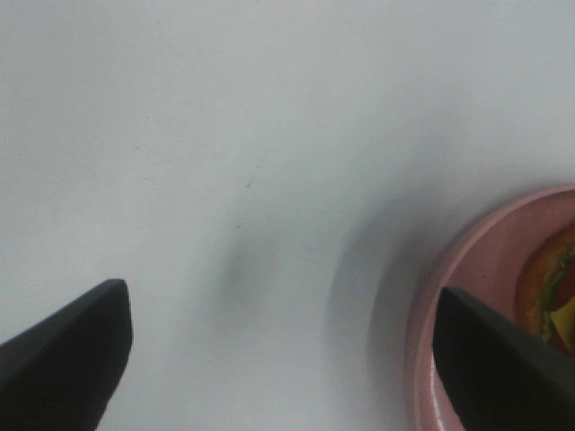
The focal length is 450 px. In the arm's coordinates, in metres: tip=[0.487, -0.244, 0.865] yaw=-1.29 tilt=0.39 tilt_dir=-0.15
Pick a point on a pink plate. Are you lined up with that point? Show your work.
Pink plate: at (483, 262)
Where the gripper would land: (246, 259)
Gap right in the picture ≈ 0.120 m
Gap up in the picture ≈ 0.000 m
Picture right, in the arm's axes = (cos(yaw), sin(yaw)) = (cos(-1.29), sin(-1.29)) = (0.277, -0.961)
Picture up, in the arm's axes = (-sin(yaw), cos(yaw)) = (0.961, 0.277)
Move = gap right × picture right + gap up × picture up = 0.120 × (0.277, -0.961) + 0.000 × (0.961, 0.277) = (0.033, -0.115) m
Target = tip + move = (0.487, -0.244) + (0.033, -0.115) = (0.520, -0.359) m
Distance to move = √(0.033² + (-0.115)²) = 0.120 m
Lined up (within 0.02 m)? 0.120 ≥ 0.02, so no
